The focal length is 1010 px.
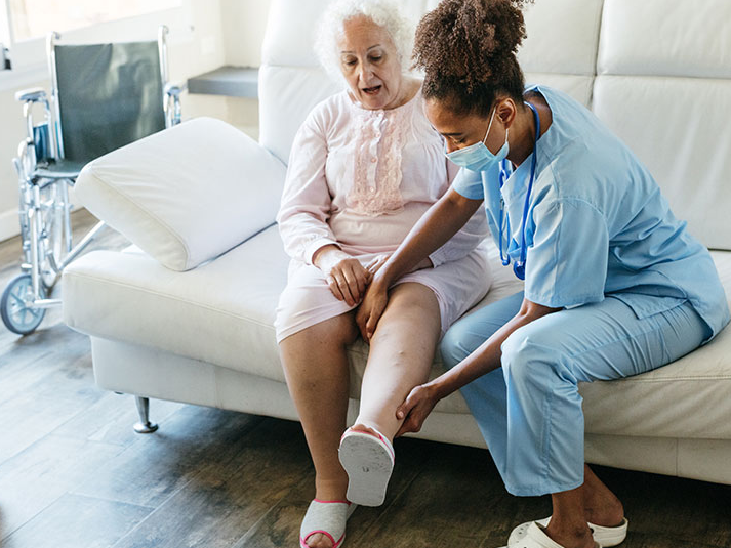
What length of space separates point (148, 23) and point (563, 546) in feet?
10.6

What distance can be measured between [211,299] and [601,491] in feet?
2.90

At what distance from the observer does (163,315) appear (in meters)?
2.19

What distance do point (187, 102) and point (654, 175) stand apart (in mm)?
2739

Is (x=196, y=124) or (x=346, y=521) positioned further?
(x=196, y=124)

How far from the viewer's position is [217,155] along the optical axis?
250 centimetres

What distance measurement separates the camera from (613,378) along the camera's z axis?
1819 mm

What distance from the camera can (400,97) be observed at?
220cm

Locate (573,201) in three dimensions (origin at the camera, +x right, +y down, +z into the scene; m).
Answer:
(0.35, -0.12, 1.68)

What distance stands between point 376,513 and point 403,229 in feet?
1.94

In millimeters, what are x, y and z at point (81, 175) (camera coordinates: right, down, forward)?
(-640, -222, 2290)

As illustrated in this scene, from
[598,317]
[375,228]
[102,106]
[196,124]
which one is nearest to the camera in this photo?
[598,317]

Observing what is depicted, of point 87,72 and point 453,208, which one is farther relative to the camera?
point 87,72

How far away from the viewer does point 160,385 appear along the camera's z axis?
234 centimetres

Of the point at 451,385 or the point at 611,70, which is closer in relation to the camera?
the point at 451,385

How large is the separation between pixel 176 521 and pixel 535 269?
0.91 metres

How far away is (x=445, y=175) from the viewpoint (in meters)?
2.20

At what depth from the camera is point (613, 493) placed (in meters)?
2.09

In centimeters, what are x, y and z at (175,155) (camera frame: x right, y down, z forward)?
(-45, -28, 243)

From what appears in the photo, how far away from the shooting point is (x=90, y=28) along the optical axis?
4049 mm

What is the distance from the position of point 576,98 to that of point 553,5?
0.77 ft

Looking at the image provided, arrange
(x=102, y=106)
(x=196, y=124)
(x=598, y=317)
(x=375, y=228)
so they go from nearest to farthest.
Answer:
(x=598, y=317), (x=375, y=228), (x=196, y=124), (x=102, y=106)

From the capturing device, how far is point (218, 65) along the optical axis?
15.4 feet
